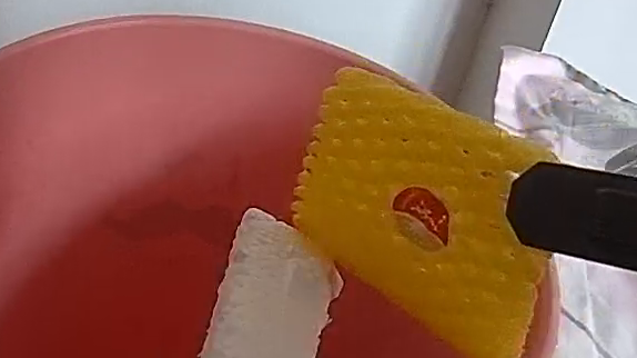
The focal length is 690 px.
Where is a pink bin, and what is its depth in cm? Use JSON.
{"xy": [56, 207], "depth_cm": 30.7}
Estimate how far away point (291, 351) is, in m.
0.14
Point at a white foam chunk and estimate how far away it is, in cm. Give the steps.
Location: (271, 312)
Edge pixels: (211, 321), (315, 354)
Apparent size = √((315 − 211)² + (354 − 321)²) = 109 px
Real size ≈ 2.4 cm
Depth = focal length × real size ÷ apparent size = 690 × 2.4 ÷ 109 = 15.2 cm
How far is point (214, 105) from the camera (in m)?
0.32
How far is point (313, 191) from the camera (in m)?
0.18
